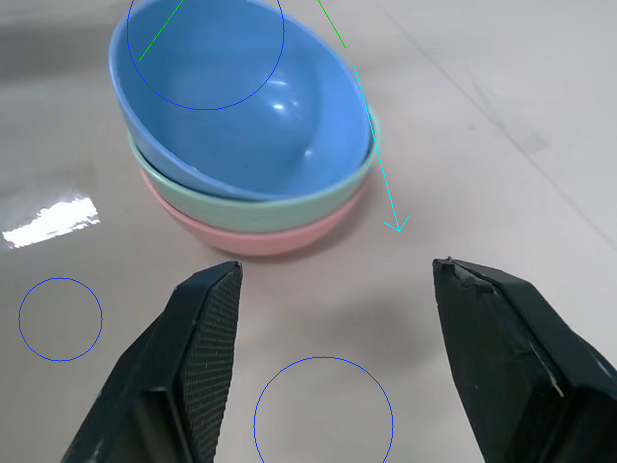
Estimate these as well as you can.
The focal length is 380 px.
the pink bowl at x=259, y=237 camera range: 183 mm
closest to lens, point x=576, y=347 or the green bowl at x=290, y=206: point x=576, y=347
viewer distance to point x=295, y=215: 174 mm
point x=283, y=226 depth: 178 mm
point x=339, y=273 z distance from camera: 238 mm
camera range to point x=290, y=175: 245 mm
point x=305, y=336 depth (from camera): 210 mm
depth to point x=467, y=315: 82 mm
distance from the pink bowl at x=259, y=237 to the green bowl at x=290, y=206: 26 mm
